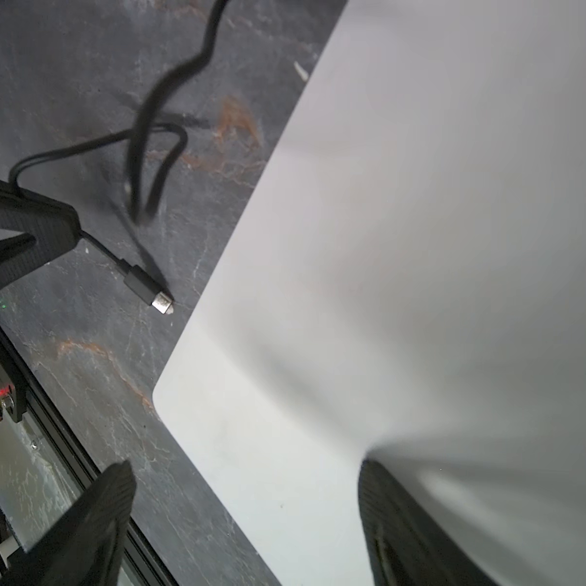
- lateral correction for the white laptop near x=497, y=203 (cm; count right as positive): +5
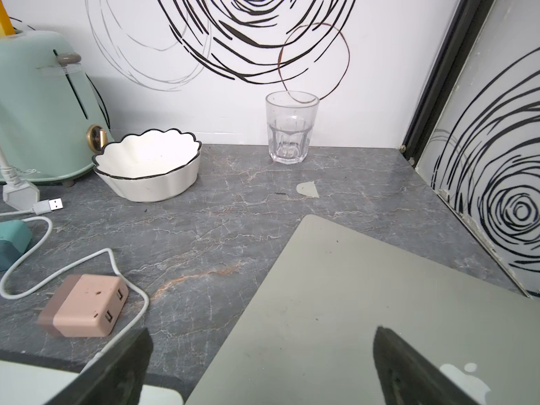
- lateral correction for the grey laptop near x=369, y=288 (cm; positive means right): +9
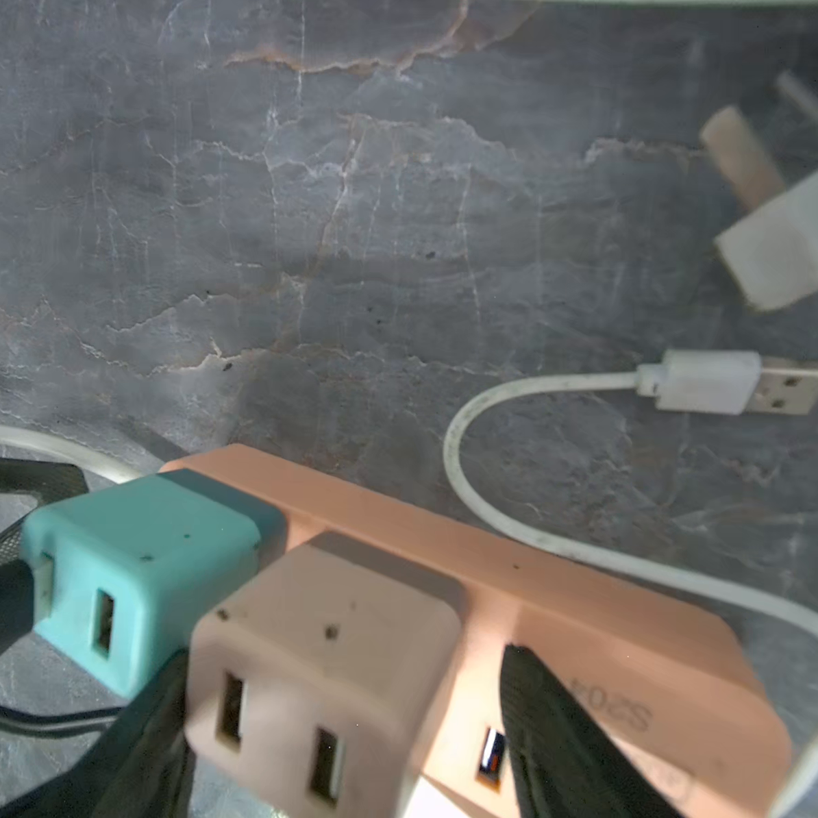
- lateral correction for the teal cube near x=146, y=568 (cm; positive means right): -4
